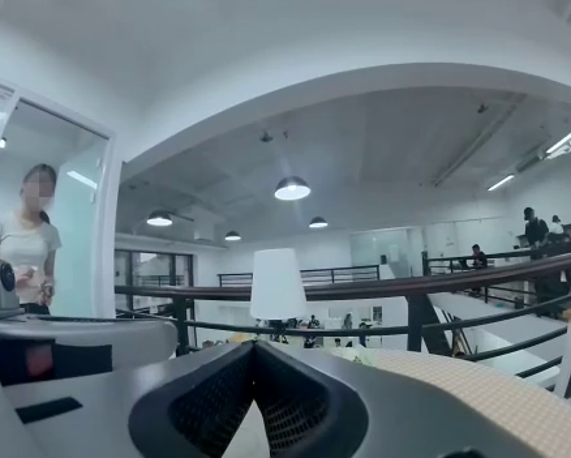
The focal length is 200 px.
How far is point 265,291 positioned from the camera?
457 mm

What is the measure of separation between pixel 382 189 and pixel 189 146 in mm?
4851

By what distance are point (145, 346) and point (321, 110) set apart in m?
3.198

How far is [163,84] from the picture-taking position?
1.624 metres

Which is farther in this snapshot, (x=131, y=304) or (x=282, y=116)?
(x=131, y=304)

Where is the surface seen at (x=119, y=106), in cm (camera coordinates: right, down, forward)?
(-157.9, -127.9, 137.9)

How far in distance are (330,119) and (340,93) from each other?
1.912 meters

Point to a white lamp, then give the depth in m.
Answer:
[277,283], 0.458 m

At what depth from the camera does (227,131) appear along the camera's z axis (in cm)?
137.9

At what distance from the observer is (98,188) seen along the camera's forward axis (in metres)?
1.206

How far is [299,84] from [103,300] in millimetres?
2061

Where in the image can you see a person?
(21,244)

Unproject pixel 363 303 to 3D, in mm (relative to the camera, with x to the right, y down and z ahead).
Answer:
(2064, 1892, 4821)

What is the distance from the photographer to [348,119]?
287.4cm

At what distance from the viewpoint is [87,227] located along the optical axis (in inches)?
43.80

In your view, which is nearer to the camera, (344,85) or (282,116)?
(344,85)

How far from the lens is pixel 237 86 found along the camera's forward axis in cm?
122.1

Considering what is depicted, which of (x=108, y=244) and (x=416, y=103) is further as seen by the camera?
(x=416, y=103)

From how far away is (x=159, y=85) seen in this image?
1646mm
